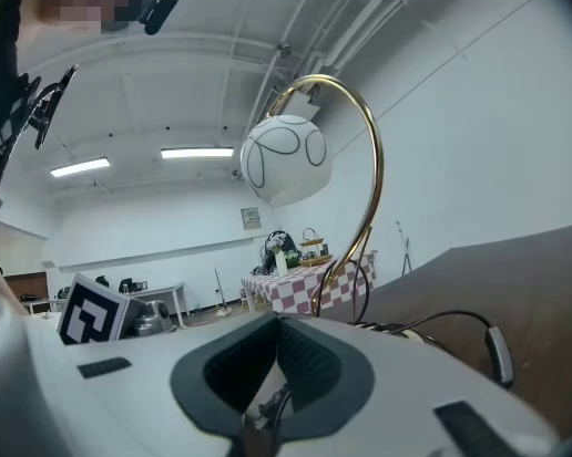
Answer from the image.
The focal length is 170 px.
depth of the spot at <409, 149>: 1.40 metres.
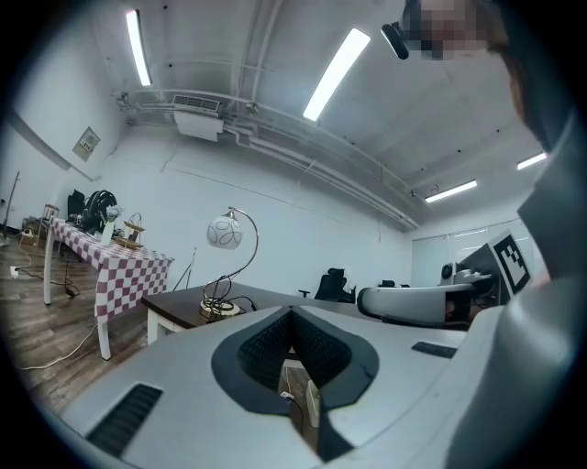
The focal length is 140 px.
depth of the spot at <365, 154>: 1.91 metres.
